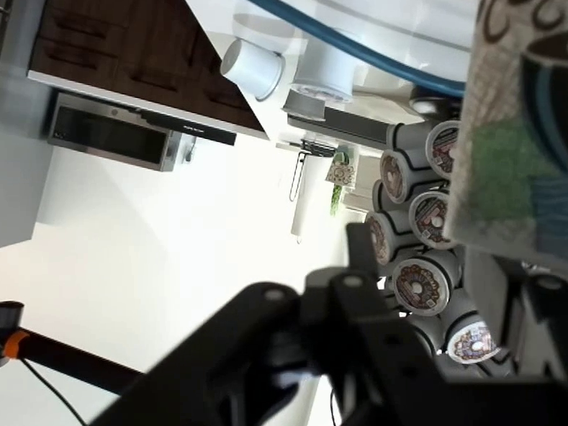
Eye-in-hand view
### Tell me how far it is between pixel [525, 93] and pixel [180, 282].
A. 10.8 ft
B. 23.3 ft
A

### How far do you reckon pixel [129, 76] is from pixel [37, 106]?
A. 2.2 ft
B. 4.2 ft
A

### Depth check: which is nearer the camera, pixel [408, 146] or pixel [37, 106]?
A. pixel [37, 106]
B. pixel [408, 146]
B

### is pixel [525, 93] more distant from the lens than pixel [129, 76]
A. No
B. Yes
A

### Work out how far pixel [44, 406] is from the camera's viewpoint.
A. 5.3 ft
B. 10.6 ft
B

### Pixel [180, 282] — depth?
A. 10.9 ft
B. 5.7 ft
A

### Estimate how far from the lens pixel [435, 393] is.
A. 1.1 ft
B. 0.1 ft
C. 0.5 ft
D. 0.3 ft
D

